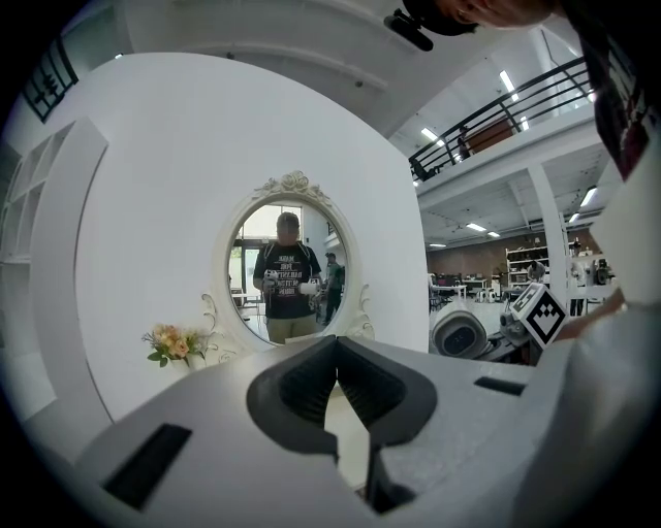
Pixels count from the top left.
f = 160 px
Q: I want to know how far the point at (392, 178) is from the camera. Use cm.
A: 82.2 cm, roughly.
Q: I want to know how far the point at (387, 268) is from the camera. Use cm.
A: 71.2 cm, roughly.
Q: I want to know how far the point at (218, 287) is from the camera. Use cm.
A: 42.4 cm, roughly.
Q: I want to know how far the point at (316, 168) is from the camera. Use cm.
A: 59.9 cm, roughly.
